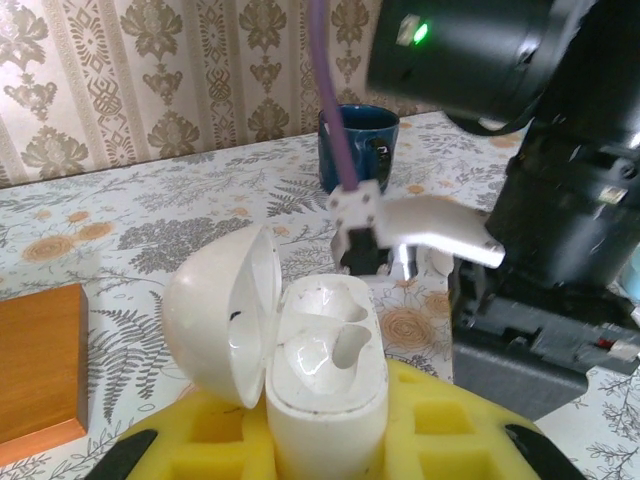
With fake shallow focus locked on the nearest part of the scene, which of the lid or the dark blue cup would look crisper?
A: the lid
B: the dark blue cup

A

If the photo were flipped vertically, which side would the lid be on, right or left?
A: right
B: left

B

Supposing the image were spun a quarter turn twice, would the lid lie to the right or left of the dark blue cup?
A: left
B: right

B

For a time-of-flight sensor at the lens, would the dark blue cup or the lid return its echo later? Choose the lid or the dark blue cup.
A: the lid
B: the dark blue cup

B

